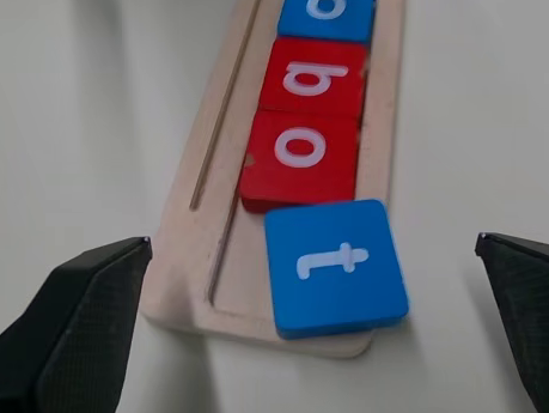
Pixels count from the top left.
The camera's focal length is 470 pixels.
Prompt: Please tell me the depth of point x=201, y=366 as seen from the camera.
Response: 0.126 m

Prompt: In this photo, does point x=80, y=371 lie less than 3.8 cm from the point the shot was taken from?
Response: No

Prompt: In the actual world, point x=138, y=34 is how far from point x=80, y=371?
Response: 0.159 m

